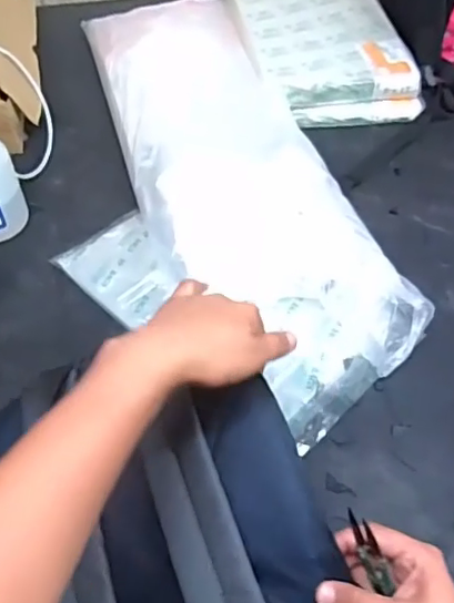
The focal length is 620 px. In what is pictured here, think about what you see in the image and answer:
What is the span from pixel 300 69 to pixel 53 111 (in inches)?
13.08

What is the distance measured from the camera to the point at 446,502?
505 millimetres

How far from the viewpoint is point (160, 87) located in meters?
0.806

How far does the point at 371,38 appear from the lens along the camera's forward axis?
881 millimetres

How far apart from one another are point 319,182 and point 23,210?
329 millimetres

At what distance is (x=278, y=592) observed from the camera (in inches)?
15.37

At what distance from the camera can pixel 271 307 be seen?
0.619m

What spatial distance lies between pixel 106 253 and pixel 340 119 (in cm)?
37.5

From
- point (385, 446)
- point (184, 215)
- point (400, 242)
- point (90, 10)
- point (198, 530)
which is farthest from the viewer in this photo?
point (90, 10)

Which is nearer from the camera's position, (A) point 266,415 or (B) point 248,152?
(A) point 266,415

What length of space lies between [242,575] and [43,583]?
0.513ft

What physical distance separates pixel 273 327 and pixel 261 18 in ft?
1.706

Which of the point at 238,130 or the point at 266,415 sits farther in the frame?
the point at 238,130

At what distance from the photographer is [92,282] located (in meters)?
0.661

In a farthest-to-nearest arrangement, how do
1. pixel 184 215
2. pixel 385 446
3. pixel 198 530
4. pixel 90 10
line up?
pixel 90 10 → pixel 184 215 → pixel 385 446 → pixel 198 530

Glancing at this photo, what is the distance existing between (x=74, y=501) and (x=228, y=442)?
15.1 cm

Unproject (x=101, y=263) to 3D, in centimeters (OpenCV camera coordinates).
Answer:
(-13.3, -3.9, 67.6)

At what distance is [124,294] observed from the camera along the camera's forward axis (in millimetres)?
646

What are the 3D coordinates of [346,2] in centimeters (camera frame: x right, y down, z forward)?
(17.7, -43.1, 94.7)

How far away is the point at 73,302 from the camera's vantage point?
65.0cm

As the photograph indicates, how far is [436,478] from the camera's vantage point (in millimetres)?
521

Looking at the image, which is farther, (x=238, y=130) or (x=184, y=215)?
(x=238, y=130)

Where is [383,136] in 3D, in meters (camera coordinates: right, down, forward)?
(0.208, -0.214, 0.836)
